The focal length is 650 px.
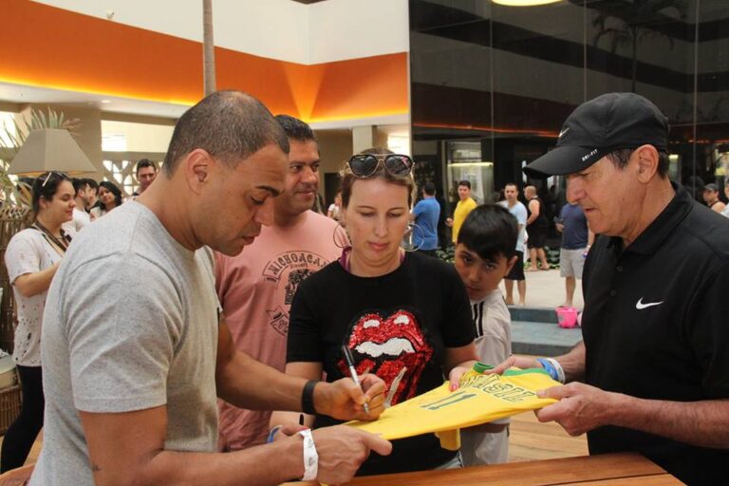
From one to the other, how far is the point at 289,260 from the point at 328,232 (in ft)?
0.79

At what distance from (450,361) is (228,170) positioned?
871 mm

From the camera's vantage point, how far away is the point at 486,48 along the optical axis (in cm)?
1316

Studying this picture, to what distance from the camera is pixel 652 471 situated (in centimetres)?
143

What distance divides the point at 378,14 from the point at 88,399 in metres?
14.8

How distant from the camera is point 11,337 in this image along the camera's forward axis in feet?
16.3

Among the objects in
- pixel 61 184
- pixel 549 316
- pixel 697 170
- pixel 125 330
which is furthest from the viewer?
pixel 697 170

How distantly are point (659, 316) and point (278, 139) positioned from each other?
3.11 ft

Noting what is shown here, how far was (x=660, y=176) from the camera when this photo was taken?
1.62 metres

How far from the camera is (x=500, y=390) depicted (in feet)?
5.02

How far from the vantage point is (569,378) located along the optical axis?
1889 mm

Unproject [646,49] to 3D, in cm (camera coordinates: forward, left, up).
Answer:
(1138, -491, 336)

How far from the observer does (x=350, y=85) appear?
1543 cm

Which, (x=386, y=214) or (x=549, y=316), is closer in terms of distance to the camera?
(x=386, y=214)

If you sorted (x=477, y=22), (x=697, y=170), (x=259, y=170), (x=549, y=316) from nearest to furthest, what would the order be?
(x=259, y=170) < (x=549, y=316) < (x=697, y=170) < (x=477, y=22)

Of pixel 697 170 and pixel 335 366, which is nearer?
pixel 335 366

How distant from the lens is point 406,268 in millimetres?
1793

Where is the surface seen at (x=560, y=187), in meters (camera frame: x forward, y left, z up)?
(12.27, -3.67, 1.04)

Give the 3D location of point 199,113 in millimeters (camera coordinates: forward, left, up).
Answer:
(1316, 331, 261)

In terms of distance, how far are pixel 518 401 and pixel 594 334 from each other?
1.41 feet

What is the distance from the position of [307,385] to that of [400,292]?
355 millimetres

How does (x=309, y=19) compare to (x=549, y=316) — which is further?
(x=309, y=19)

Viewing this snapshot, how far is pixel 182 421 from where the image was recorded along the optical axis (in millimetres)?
1295
